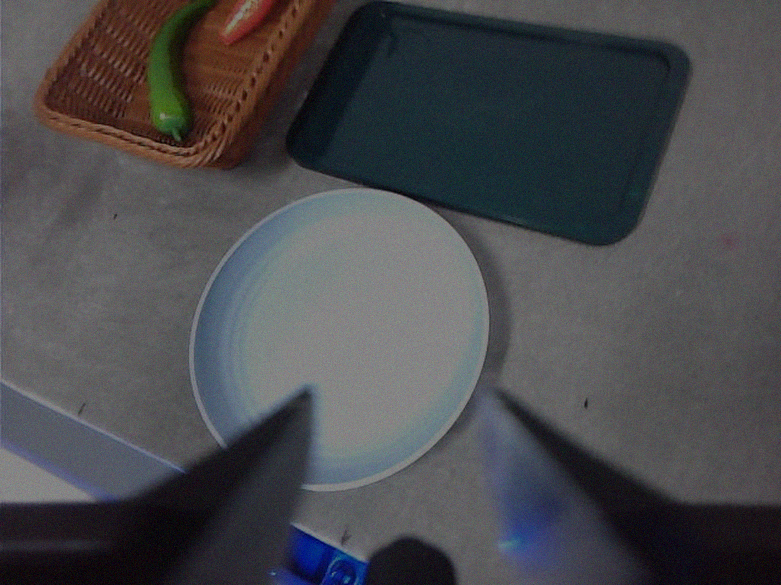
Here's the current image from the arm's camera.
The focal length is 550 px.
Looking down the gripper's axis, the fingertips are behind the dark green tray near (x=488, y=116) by 316 millimetres.
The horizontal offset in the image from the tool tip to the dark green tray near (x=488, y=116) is 64 millimetres right.
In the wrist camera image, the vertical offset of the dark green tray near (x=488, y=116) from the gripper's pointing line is 46 millimetres up.
